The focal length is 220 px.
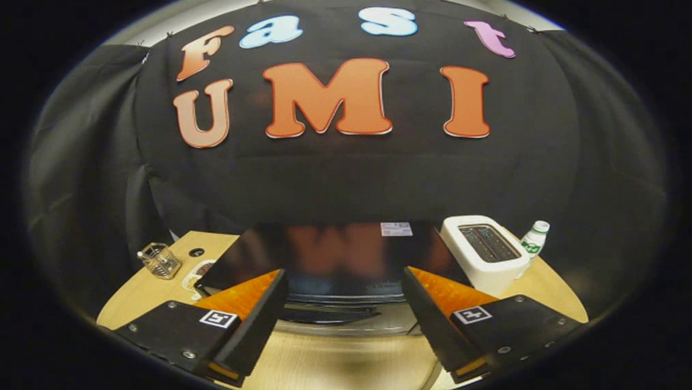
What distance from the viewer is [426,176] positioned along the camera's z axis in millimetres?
649

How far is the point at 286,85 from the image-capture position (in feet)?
1.77

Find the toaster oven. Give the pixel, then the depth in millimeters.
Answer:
[325,252], 347 millimeters

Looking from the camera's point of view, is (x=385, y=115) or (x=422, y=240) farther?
(x=385, y=115)

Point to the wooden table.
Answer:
(338,368)

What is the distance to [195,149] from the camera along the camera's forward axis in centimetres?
67.2

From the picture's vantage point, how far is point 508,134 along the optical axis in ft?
1.86

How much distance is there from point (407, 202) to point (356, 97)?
398 mm

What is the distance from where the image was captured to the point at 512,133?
1.858ft

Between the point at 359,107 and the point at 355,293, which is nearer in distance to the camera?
the point at 355,293

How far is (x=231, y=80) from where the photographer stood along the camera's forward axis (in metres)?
0.54

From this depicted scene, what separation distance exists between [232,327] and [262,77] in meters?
0.68

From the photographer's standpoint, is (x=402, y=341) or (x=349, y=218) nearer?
(x=402, y=341)

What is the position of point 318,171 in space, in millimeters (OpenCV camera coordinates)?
(-84, -83, 670)

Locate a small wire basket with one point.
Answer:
(160, 260)

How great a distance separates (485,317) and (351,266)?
0.26 meters

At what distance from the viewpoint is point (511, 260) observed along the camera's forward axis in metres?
0.30

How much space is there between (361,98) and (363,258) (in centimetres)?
46.6

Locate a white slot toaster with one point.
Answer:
(485, 252)

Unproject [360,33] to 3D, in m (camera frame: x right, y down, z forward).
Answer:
(0.042, -0.516, 0.463)

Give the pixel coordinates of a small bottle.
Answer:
(535, 238)

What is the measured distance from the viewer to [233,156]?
67.1 centimetres
